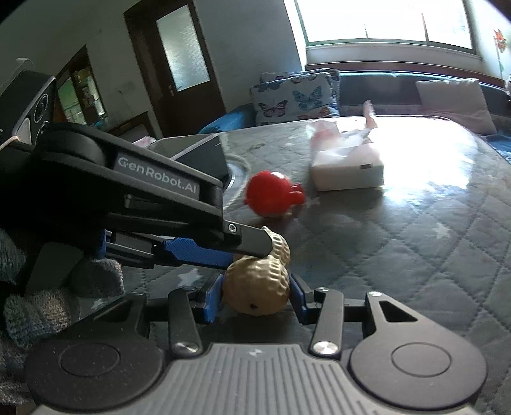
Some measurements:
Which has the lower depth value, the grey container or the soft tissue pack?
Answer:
the soft tissue pack
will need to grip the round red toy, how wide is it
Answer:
around 2 inches
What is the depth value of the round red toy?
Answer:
around 9 inches
